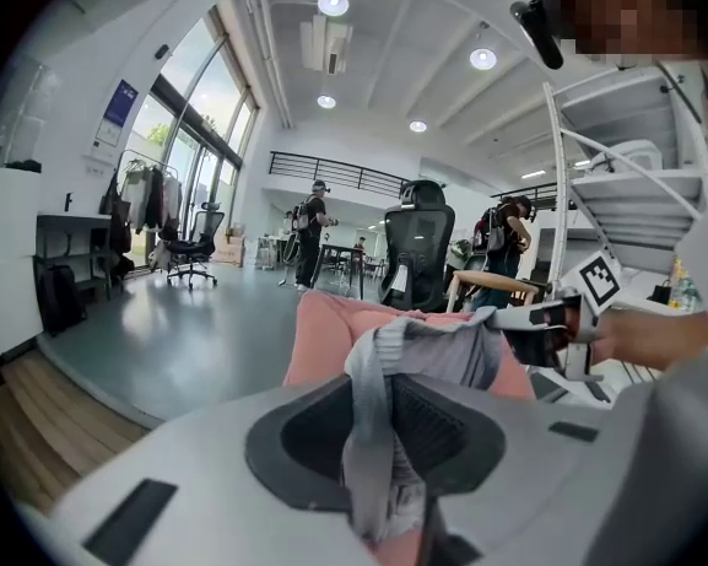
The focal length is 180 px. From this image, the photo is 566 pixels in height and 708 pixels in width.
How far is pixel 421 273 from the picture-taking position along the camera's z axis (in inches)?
42.60

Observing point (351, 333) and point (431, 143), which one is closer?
point (351, 333)

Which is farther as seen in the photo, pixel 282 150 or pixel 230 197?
pixel 282 150

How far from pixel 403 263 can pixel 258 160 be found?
5.929 meters

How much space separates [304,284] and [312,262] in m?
0.357

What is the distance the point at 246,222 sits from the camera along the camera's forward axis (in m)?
4.926

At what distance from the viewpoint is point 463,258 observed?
10.946 ft

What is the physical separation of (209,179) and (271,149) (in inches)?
124.90

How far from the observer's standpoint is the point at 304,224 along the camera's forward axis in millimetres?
2520

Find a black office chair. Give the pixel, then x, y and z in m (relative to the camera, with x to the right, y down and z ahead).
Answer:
[419, 244], at (0.391, -0.231, 1.058)

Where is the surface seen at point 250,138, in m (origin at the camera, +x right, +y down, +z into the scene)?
(-3.012, -4.090, 4.139)

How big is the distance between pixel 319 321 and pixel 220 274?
336.2cm

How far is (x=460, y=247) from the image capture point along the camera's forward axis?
3.352 metres

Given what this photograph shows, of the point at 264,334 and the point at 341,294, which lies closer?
the point at 264,334

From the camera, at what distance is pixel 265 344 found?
1243 millimetres

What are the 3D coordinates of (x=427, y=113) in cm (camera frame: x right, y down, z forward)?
(238.6, -580.6, 464.8)

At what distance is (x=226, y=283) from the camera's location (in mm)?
2482

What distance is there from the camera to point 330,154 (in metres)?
5.623
